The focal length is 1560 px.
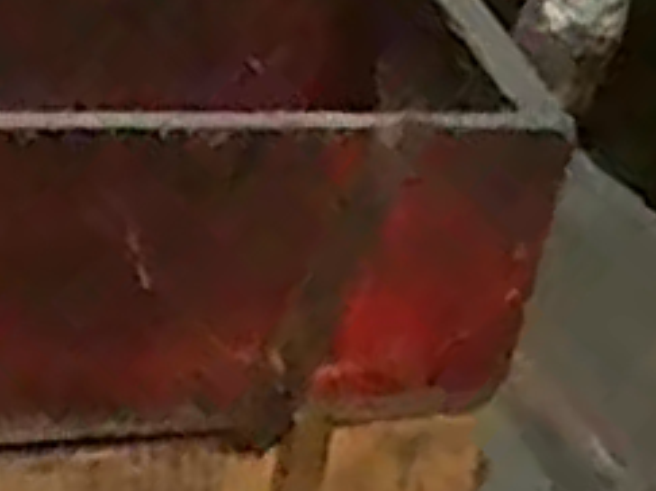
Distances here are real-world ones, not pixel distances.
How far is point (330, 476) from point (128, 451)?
102mm

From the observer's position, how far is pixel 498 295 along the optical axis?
26.94 inches

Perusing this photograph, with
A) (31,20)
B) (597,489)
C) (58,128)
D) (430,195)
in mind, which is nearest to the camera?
(58,128)

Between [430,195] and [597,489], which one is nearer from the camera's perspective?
[430,195]

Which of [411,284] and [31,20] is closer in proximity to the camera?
[411,284]

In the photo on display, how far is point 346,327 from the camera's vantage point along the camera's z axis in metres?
0.674

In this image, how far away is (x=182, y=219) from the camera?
2.029 ft

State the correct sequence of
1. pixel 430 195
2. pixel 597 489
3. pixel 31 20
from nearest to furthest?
pixel 430 195, pixel 31 20, pixel 597 489

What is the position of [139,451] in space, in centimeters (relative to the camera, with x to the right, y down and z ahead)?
(-8.4, 9.1, 68.8)

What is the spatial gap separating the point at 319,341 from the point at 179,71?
0.241 metres

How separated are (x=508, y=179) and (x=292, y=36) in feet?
0.766

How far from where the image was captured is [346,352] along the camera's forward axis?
26.86 inches

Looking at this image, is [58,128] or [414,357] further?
[414,357]

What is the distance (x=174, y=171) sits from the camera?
0.604 metres

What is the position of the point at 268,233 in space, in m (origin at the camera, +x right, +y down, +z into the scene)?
(-0.024, -0.005, 0.633)

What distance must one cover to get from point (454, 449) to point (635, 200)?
2.098 meters

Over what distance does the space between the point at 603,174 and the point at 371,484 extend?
2.107 meters

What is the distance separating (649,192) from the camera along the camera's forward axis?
107.47 inches

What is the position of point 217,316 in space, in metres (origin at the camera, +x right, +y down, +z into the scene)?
(-0.046, 0.030, 0.651)

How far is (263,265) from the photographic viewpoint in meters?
0.642

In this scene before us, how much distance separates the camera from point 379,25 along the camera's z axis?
2.742ft

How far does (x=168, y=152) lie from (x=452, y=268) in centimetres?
14.3

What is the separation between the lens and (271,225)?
2.070 feet
